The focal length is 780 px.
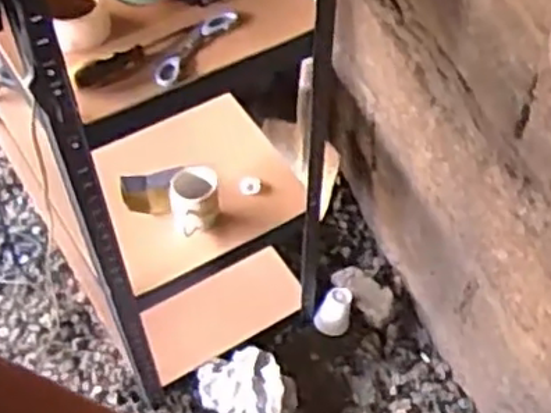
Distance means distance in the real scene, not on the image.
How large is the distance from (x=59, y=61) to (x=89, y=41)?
7.21 inches

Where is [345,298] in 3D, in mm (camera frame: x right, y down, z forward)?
(155, 201, 1688)

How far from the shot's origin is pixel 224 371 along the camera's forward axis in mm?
1559

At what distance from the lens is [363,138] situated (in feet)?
5.66

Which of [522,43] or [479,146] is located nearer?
[522,43]

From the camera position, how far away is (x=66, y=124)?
93.2 cm

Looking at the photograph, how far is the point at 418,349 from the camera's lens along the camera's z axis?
1745mm

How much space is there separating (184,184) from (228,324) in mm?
386

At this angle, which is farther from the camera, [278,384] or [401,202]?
[401,202]

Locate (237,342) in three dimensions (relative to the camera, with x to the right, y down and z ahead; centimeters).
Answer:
(-7.8, 28.3, 161.2)

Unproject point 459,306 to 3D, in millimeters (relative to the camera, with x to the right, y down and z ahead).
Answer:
(375, 203, 1546)

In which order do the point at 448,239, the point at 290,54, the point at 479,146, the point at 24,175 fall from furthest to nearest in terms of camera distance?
the point at 24,175
the point at 448,239
the point at 479,146
the point at 290,54

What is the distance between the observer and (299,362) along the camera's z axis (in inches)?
67.38

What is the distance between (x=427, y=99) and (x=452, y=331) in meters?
0.53

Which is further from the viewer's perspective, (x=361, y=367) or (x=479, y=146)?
(x=361, y=367)

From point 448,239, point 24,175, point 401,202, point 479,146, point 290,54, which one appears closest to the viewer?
point 290,54

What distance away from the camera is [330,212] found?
6.213 ft

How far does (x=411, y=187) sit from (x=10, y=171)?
1.04 metres

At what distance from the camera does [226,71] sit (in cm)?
102.3

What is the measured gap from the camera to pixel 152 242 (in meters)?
1.38

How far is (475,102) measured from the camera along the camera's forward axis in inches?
51.00

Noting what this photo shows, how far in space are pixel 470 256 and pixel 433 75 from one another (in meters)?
0.33

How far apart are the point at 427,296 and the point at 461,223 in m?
0.35
